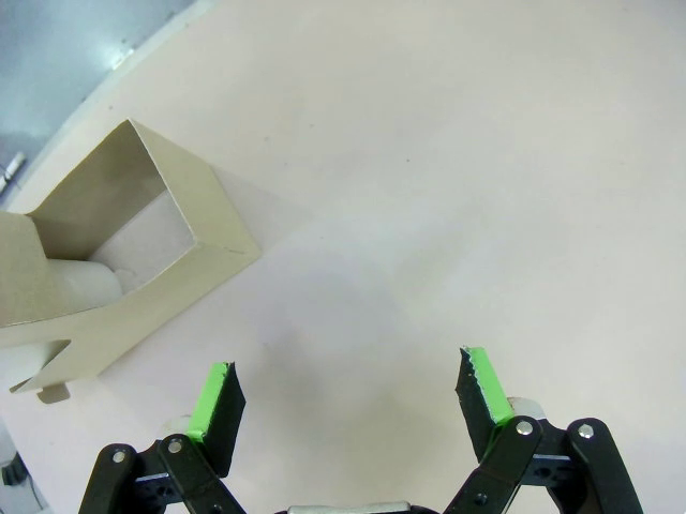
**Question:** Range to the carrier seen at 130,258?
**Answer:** about 26.4 centimeters

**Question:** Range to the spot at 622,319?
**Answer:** about 21.7 centimeters

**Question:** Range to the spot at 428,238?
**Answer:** about 23.8 centimeters

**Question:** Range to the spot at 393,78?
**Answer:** about 24.9 centimeters

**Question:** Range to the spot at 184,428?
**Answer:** about 10.5 centimeters

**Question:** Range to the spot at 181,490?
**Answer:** about 7.9 centimeters

